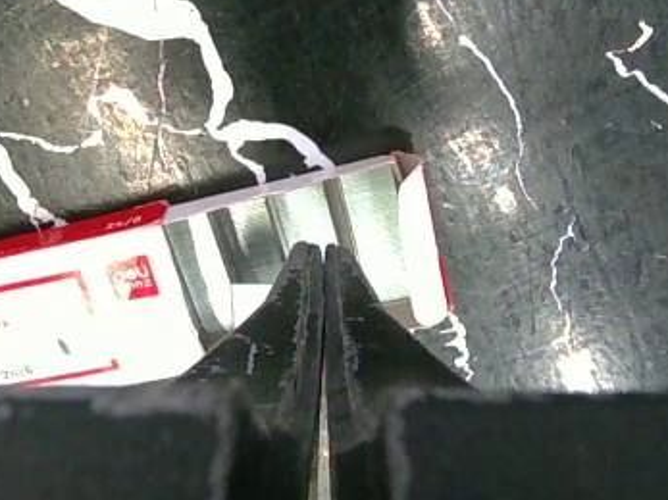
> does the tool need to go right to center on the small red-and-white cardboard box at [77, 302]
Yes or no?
No.
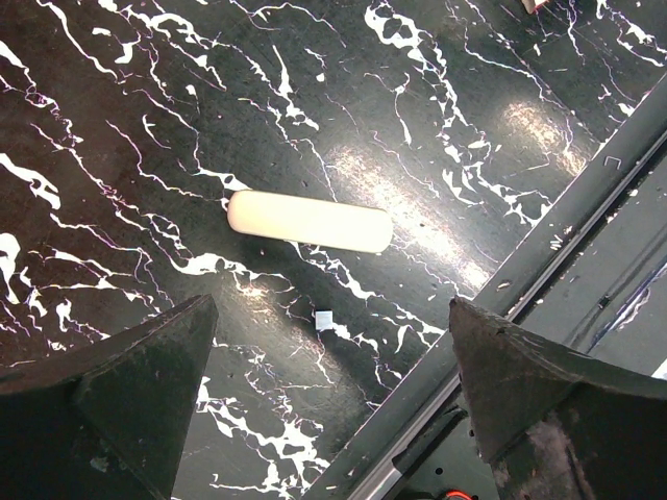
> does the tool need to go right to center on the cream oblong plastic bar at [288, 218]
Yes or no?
No.
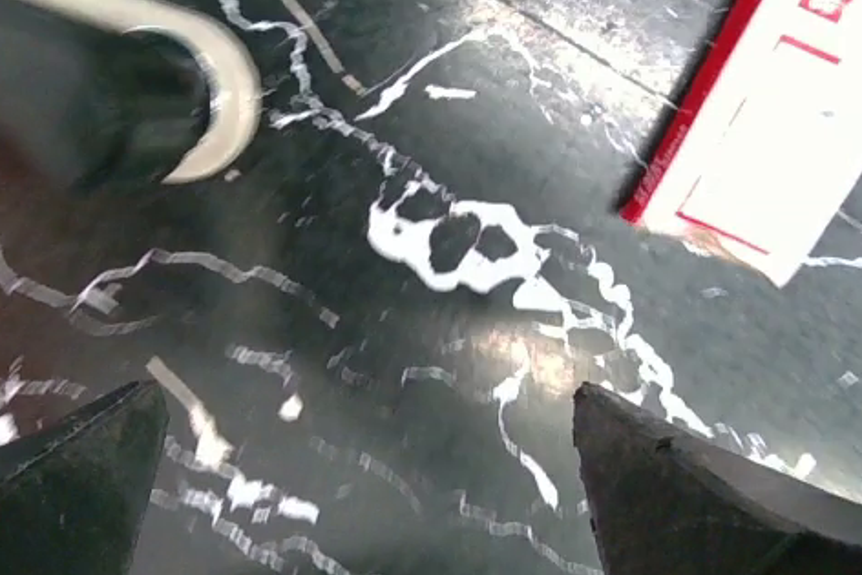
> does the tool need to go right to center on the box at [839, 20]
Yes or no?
Yes.
